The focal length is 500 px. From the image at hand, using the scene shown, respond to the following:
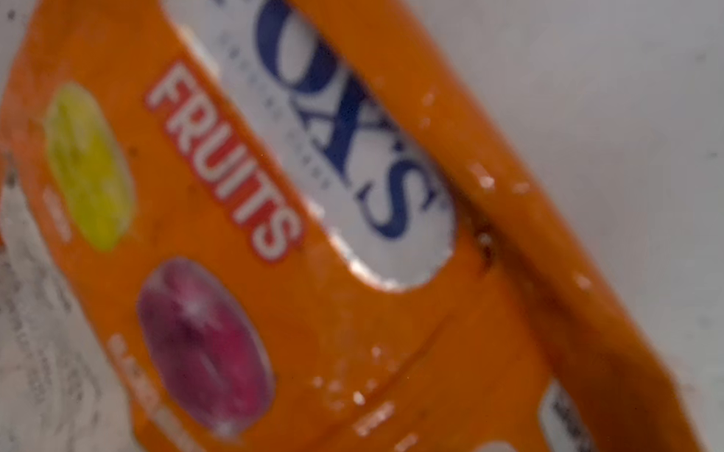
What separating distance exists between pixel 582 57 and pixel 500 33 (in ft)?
0.039

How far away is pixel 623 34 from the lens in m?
0.087

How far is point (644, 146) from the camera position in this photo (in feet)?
0.292

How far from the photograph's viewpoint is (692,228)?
9.1 cm

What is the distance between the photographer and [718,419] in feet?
0.316

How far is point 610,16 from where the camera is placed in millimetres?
86

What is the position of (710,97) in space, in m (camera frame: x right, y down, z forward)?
(0.046, -0.016, 0.088)

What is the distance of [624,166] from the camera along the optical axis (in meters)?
0.090

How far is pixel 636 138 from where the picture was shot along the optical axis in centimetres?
8.9

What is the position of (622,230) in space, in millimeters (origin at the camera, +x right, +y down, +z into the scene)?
(38, 2, 91)

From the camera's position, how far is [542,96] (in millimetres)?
88

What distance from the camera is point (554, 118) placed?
0.289 ft

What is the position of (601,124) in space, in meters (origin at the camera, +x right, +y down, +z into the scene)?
(0.033, -0.013, 0.088)

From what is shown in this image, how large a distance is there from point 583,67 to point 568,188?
16 mm
